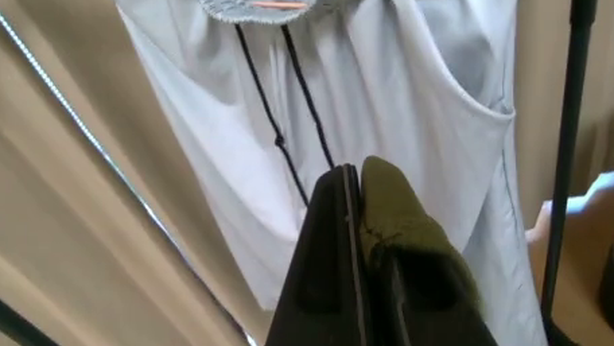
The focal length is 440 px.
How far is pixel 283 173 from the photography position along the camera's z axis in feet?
1.710

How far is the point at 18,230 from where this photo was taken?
71.1 centimetres

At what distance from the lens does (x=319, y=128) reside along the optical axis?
1.400 feet

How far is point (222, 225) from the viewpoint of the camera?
2.431 feet

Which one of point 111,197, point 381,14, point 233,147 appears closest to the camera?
point 381,14

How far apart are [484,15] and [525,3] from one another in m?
0.609

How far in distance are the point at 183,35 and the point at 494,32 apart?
305 millimetres

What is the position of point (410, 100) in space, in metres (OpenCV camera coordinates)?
(0.078, -0.054, 0.331)

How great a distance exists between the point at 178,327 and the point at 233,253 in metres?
0.349

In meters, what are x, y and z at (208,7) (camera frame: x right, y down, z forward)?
(-0.076, -0.128, 0.352)

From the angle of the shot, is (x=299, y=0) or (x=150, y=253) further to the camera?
(x=150, y=253)

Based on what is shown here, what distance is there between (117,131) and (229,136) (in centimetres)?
22.7

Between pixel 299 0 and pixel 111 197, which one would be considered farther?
pixel 111 197

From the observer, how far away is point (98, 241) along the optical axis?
825mm

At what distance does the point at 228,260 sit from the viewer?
88.8 cm

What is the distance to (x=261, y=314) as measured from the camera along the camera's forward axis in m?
1.009

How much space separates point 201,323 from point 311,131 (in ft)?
2.262

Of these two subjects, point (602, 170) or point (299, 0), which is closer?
point (299, 0)

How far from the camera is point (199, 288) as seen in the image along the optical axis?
35.28 inches

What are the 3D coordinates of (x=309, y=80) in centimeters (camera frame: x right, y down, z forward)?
(0.2, -8.1, 39.2)

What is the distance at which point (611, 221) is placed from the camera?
1.119 metres

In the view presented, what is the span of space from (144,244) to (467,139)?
2.168 feet

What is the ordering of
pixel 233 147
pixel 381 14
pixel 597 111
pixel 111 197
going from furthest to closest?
pixel 597 111, pixel 111 197, pixel 233 147, pixel 381 14
